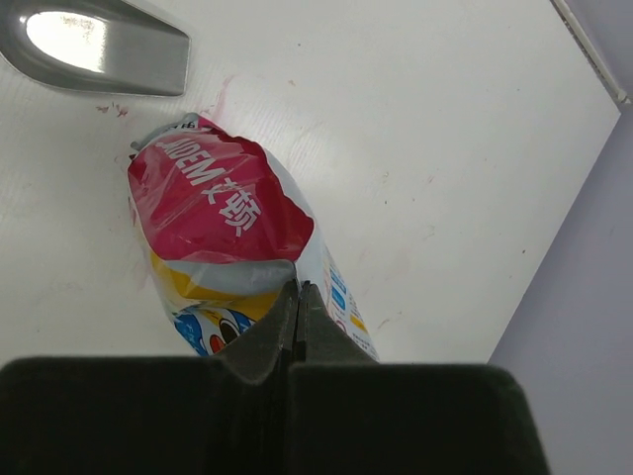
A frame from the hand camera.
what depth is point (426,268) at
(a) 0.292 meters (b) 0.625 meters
b

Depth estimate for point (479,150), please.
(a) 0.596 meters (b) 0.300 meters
a

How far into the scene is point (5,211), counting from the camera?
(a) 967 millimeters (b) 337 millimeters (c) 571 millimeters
b

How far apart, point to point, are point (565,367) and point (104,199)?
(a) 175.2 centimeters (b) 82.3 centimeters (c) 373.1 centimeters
b

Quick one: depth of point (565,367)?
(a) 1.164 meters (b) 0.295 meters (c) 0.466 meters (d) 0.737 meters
d

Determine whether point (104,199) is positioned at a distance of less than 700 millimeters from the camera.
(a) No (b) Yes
b

